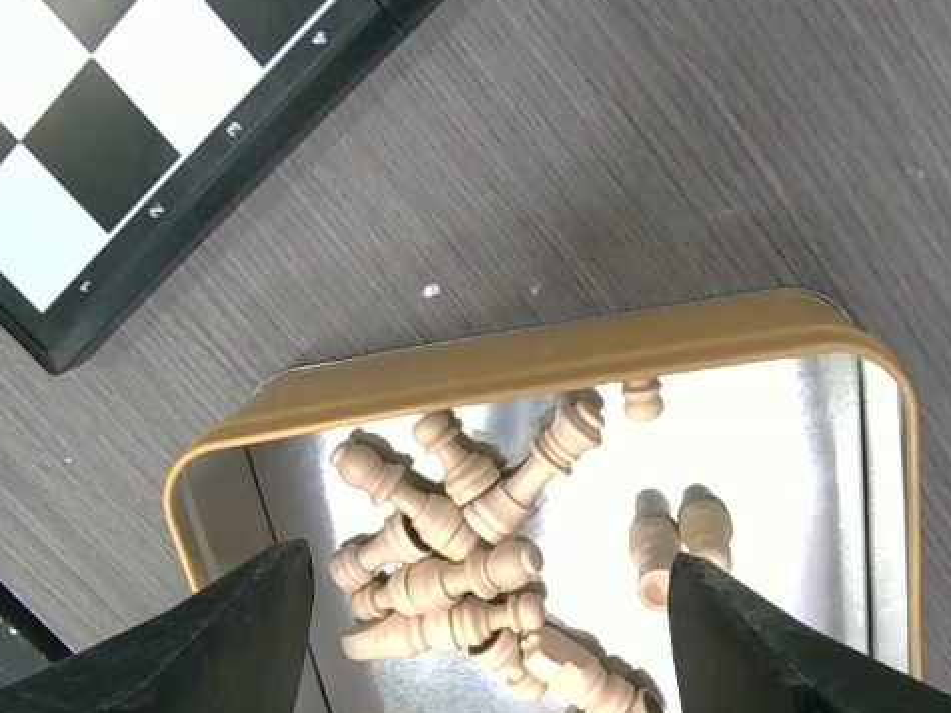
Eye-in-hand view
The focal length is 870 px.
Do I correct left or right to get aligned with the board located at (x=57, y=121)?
The board? left.
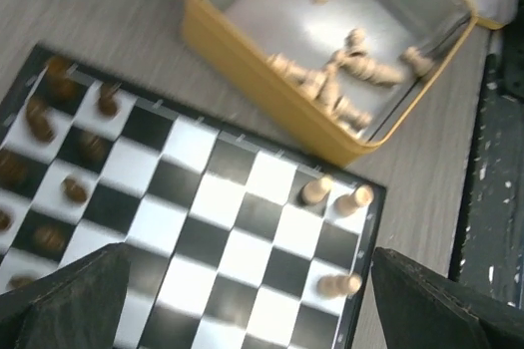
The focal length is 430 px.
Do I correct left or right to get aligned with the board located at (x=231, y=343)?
The board? left.
